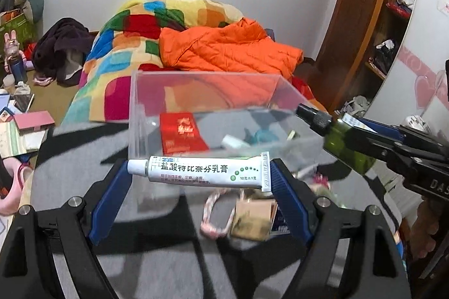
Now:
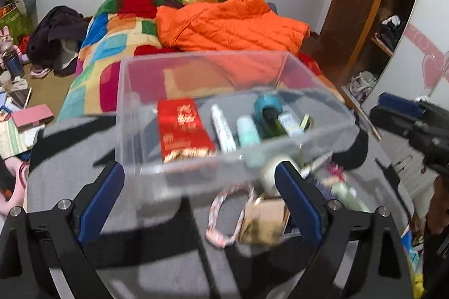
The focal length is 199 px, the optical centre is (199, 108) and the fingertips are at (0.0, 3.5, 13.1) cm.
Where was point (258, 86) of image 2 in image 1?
[252, 105]
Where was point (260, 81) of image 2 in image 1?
[254, 101]
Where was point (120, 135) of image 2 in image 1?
[129, 137]
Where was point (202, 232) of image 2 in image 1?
[197, 225]
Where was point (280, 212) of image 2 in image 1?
[268, 211]
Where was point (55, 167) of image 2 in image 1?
[63, 164]
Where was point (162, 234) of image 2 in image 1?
[161, 225]
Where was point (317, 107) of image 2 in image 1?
[304, 124]
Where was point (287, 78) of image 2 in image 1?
[280, 100]
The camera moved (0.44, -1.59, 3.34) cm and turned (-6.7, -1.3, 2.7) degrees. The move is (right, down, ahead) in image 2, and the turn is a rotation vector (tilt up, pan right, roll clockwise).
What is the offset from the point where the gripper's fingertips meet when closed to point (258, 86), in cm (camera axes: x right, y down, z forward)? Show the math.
In image 1: (252, 105)
Lens distortion: small
Without the rotation = (252, 105) rotated by (6.7, 1.3, -2.7) degrees = (257, 79)
Disparity in y = 79 - 86 = -7 px, too small to triangulate
Depth by eye ~ 32.4 cm
Right of the camera ~ 9.8 cm
Down from the camera ~ -3.8 cm
Offset = (right, down, depth) - fingertips = (9.8, -3.8, 32.4) - (0.0, 3.5, 13.1) = (9.8, -7.3, 19.3) cm
Is that point where the fingertips would close? no
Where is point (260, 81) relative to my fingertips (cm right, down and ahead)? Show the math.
In image 1: (254, 101)
Lens distortion: small
Without the rotation = (254, 101) rotated by (6.7, 1.3, -2.7) degrees = (259, 75)
Disparity in y = 75 - 81 = -6 px, too small to triangulate
Depth by eye ~ 31.9 cm
Right of the camera ~ 10.2 cm
Down from the camera ~ -4.6 cm
Offset = (right, down, depth) - fingertips = (10.2, -4.6, 31.9) - (0.0, 3.5, 13.1) = (10.2, -8.1, 18.8) cm
Is that point where the fingertips would close? no
